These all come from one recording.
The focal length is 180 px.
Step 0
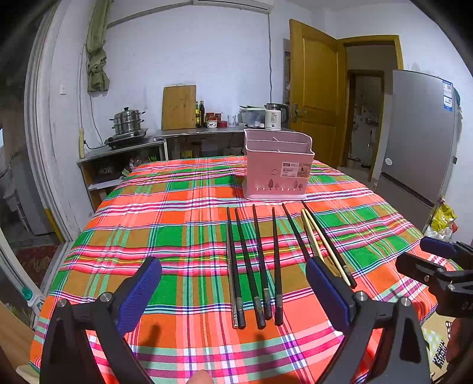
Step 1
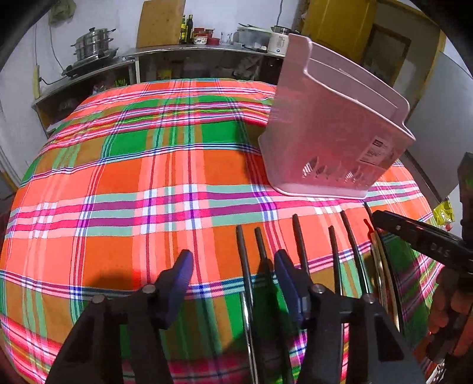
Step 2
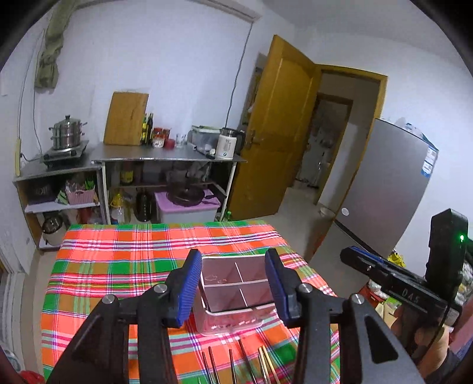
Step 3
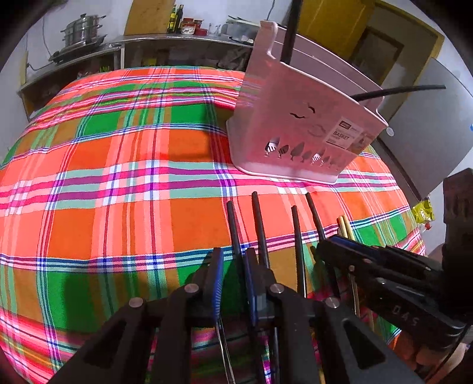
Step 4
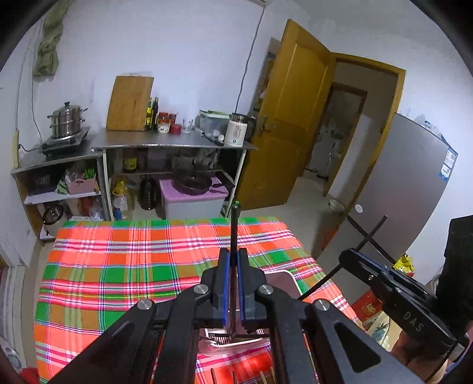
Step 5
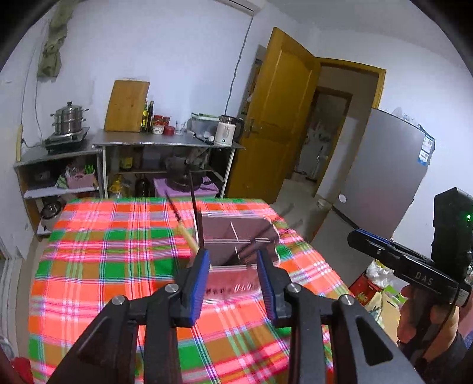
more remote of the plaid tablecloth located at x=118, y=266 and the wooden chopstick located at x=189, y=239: plaid tablecloth
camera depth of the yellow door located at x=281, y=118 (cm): 165.3
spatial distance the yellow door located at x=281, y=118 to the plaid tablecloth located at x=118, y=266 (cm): 183.5
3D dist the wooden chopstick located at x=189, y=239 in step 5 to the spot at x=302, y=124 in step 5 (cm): 209.0
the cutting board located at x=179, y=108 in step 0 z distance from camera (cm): 146.9
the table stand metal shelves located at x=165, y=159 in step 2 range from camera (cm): 111.7
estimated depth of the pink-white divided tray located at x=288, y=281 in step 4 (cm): 27.5
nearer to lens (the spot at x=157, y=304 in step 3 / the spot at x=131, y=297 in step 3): spot at x=157, y=304 in step 3
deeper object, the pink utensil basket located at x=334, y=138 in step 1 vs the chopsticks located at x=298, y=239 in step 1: chopsticks
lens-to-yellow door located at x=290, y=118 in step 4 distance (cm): 149.6
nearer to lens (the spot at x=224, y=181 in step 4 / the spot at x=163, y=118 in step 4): spot at x=163, y=118 in step 4
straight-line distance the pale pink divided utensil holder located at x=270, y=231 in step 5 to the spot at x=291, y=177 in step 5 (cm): 349.9
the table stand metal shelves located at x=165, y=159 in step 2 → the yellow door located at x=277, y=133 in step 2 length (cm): 112.2
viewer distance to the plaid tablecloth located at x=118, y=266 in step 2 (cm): 36.0
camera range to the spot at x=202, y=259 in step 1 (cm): 12.4
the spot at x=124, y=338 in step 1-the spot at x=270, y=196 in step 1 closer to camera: spot at x=124, y=338 in step 1
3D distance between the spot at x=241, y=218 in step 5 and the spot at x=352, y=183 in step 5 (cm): 103.3
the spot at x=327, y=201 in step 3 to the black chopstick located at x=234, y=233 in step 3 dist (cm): 11.8
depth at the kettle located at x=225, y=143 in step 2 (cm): 132.5
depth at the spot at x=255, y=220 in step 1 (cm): 14.9
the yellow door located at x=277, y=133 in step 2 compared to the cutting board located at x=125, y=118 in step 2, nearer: cutting board
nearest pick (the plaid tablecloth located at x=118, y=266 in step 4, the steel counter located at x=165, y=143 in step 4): plaid tablecloth
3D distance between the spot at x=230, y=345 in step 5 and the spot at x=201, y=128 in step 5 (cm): 153.0
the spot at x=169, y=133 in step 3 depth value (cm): 17.0
